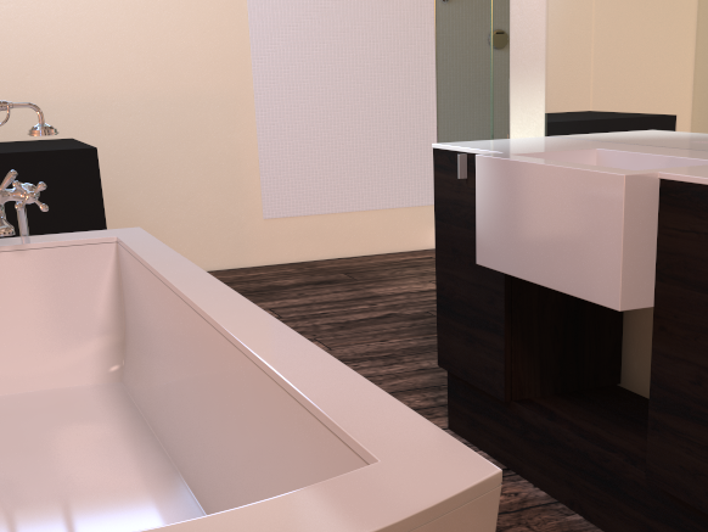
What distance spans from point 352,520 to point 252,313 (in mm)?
922

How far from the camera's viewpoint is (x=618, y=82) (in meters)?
2.81

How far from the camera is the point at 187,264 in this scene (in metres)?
2.40

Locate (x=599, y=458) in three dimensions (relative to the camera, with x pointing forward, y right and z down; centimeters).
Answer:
(244, 57, 44)

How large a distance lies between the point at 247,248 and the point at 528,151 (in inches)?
139

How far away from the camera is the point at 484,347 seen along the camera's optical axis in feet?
9.42

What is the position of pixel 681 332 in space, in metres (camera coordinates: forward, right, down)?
(2.07, 0.63, 0.13)

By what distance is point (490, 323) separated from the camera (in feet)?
9.26

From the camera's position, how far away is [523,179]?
2424 millimetres

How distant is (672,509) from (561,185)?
28.2 inches

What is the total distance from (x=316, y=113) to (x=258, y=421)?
4546mm

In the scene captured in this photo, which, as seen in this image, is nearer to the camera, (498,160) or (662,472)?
(662,472)

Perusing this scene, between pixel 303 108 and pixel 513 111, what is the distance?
2.80 m

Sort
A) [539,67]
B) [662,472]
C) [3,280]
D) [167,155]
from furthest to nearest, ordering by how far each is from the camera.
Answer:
1. [167,155]
2. [539,67]
3. [3,280]
4. [662,472]

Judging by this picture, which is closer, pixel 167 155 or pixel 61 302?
pixel 61 302

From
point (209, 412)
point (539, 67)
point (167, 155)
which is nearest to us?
point (209, 412)

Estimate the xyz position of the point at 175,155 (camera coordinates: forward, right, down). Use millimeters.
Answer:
(5814, -940, -578)

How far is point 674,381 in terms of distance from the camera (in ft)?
6.91

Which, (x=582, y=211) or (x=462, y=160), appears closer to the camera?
(x=582, y=211)

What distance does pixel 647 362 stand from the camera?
2.82 metres

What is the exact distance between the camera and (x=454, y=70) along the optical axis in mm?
6042

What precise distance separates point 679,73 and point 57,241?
5.23ft

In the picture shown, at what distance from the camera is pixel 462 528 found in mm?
1084
